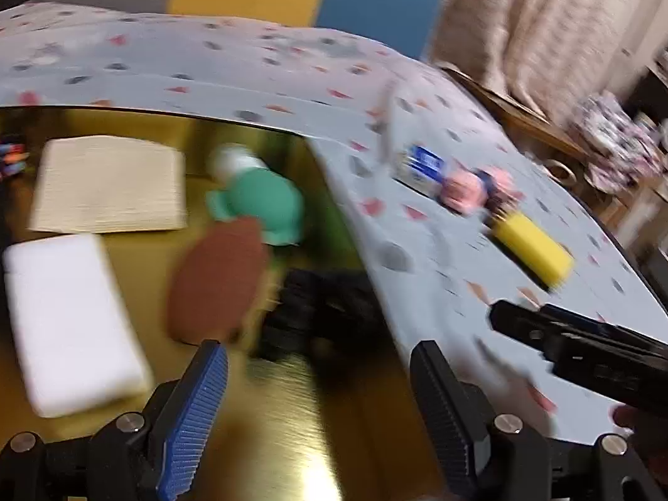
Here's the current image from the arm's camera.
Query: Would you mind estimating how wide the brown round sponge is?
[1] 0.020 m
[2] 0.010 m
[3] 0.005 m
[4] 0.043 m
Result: 4
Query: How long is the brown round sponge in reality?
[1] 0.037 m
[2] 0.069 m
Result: 2
